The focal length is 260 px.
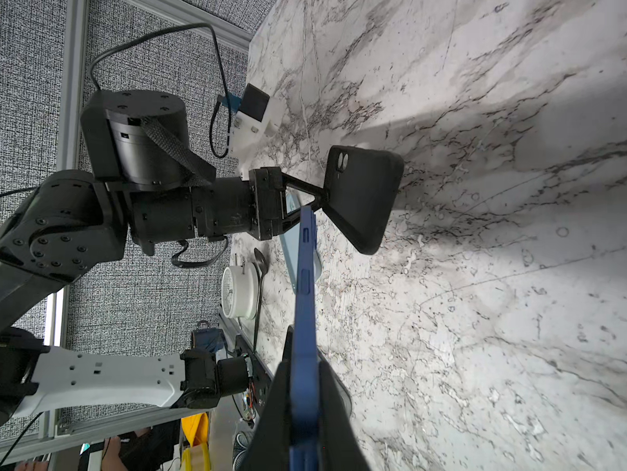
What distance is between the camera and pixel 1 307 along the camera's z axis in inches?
9.15

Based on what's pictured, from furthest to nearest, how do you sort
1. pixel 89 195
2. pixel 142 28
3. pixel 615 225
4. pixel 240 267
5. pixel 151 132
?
pixel 142 28, pixel 240 267, pixel 89 195, pixel 151 132, pixel 615 225

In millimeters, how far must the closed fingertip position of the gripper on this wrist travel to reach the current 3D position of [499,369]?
157

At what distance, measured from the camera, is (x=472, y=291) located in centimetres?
19.6

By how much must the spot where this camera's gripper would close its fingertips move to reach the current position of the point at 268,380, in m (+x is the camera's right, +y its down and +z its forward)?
(-0.077, 0.193, 0.379)

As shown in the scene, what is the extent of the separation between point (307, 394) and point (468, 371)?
0.176 meters

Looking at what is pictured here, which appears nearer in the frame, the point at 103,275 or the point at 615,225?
the point at 615,225

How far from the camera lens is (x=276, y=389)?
0.258 ft

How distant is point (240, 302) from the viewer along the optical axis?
1.722ft

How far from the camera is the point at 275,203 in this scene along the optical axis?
0.261 metres

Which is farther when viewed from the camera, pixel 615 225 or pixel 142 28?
pixel 142 28

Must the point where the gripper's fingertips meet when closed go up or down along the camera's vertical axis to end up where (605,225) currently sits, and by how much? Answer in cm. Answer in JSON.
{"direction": "up", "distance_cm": 5.3}

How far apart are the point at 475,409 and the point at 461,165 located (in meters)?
0.167

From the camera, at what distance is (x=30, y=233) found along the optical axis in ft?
0.641

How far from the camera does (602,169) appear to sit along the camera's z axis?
0.144m

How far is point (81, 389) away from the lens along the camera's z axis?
13.52 inches

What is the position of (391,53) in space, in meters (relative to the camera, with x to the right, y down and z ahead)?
(0.082, -0.180, 0.274)

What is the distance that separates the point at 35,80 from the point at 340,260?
2.533 ft

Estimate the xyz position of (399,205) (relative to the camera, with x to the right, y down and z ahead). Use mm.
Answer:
(82, -28, 256)

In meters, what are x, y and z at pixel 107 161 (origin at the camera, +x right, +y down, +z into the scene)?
(-0.157, -0.053, 0.193)

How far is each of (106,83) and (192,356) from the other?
2.131ft

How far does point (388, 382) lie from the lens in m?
0.257

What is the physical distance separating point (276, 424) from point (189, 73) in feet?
2.867

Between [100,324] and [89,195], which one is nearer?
[89,195]

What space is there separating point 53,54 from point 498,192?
883 millimetres

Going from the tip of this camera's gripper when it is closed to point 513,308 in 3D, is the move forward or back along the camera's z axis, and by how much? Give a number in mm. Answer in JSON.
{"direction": "forward", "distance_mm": 79}

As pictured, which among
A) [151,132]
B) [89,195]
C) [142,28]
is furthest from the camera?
[142,28]
